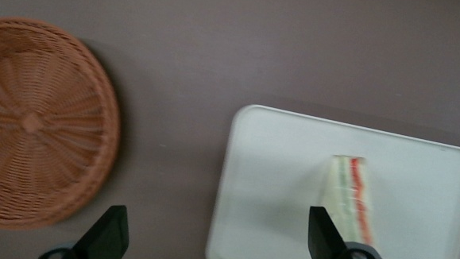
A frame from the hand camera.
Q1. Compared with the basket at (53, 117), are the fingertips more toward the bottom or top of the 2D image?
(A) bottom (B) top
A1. A

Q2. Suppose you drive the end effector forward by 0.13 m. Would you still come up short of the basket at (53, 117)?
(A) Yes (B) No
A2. A

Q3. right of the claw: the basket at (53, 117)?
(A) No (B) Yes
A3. A

